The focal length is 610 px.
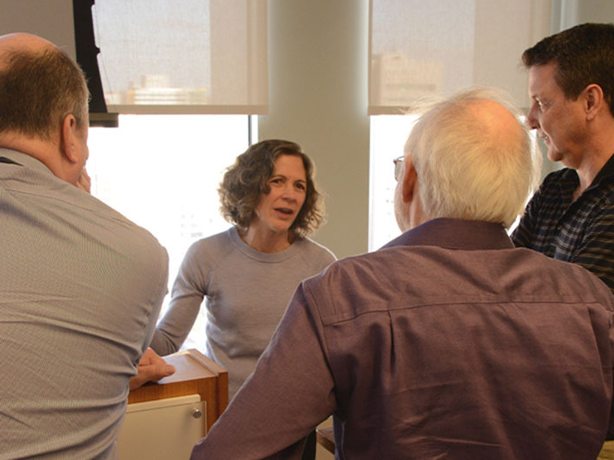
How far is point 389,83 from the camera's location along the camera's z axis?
3209mm

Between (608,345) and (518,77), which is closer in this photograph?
(608,345)

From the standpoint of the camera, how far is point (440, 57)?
332 centimetres

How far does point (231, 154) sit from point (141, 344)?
2.08m

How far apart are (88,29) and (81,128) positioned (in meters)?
1.53

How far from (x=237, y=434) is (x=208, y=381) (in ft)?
1.58

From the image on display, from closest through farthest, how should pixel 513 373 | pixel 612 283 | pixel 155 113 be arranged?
1. pixel 513 373
2. pixel 612 283
3. pixel 155 113

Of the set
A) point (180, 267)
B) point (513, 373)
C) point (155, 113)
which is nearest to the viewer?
point (513, 373)

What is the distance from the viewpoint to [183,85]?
2760 mm

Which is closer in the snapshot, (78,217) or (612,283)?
(78,217)

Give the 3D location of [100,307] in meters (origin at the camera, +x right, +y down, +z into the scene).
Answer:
(-0.34, 0.13, 0.98)

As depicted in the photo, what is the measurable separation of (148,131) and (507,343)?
2343 millimetres

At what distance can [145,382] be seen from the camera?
129cm

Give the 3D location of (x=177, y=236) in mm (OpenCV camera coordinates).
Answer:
(-650, 35, 3014)

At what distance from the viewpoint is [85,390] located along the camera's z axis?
97cm

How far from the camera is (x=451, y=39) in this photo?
11.0 feet

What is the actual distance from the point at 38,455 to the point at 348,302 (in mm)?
532

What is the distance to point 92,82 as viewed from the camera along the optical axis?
2512 millimetres

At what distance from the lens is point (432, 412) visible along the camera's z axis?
3.03 ft

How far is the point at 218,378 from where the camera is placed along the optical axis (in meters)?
1.38

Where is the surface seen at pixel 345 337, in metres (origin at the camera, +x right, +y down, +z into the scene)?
(0.06, 0.16, 0.90)

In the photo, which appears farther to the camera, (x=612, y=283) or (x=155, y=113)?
(x=155, y=113)

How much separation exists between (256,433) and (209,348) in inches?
54.3
